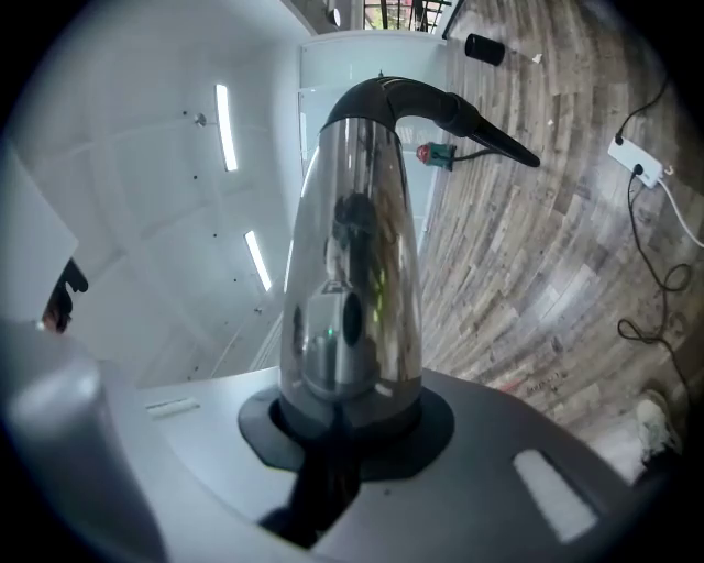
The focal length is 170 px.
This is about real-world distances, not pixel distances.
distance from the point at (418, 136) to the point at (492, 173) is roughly 5.8 ft
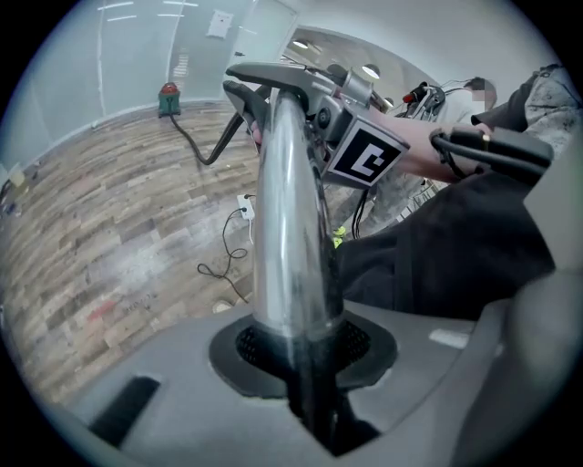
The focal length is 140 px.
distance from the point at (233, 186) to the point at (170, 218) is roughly 1.8 ft
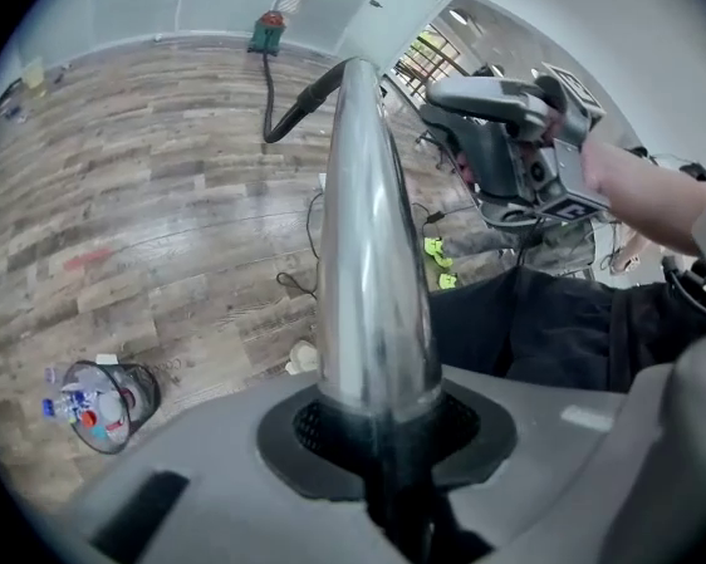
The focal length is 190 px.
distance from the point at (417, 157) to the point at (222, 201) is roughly 5.9 ft
